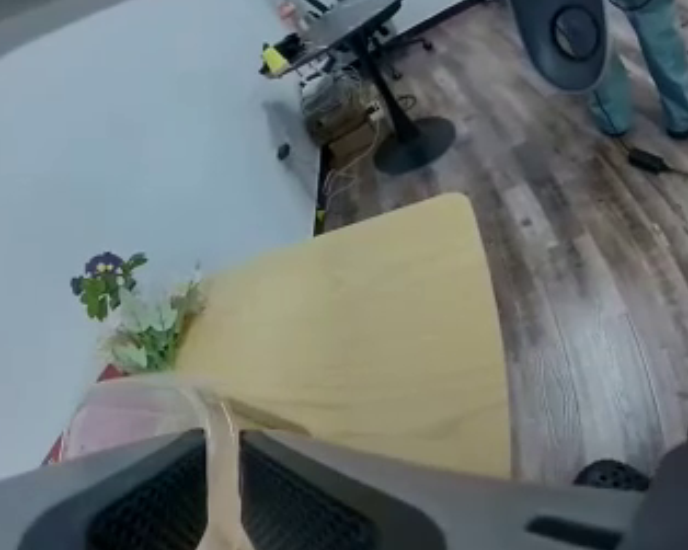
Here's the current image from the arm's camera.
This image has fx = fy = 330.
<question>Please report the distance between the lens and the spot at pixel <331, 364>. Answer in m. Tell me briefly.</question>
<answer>Relative to the camera, the spot at pixel <331, 364> sits at a depth of 0.295 m.</answer>
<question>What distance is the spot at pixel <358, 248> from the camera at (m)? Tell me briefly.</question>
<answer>Looking through the camera, the spot at pixel <358, 248> is about 0.374 m away.</answer>
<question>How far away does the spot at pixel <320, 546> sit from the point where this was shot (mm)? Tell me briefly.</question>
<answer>The distance from the camera to the spot at pixel <320, 546> is 72 mm.</answer>
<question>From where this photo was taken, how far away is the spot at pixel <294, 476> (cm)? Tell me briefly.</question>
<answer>Measured from the camera, the spot at pixel <294, 476> is 8.2 cm away.</answer>
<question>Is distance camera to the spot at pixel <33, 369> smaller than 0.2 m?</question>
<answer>No.</answer>
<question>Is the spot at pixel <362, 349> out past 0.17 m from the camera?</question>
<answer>Yes.</answer>
